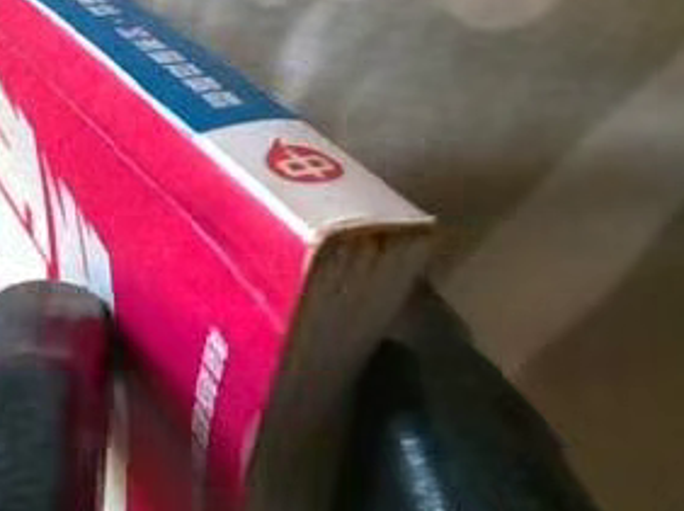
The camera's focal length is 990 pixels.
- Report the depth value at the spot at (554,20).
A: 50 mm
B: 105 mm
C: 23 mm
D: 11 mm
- B
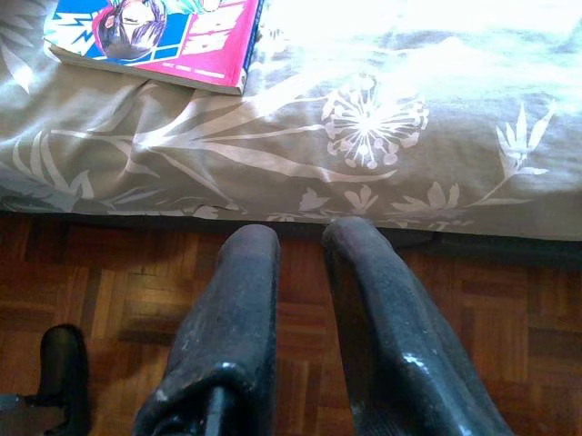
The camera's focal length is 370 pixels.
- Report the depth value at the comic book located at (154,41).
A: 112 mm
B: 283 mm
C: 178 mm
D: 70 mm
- B
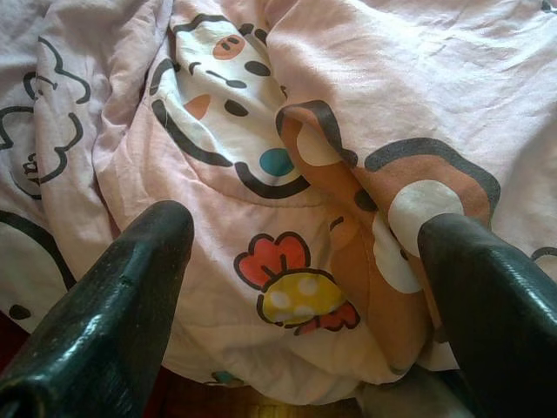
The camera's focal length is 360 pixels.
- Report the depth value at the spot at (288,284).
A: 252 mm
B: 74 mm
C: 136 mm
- A
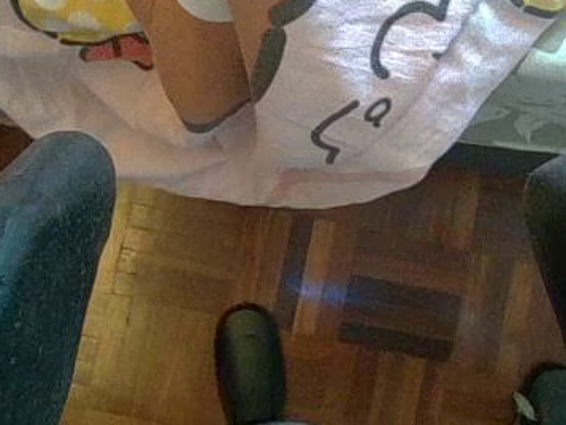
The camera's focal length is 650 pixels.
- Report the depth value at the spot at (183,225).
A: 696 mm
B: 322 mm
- A
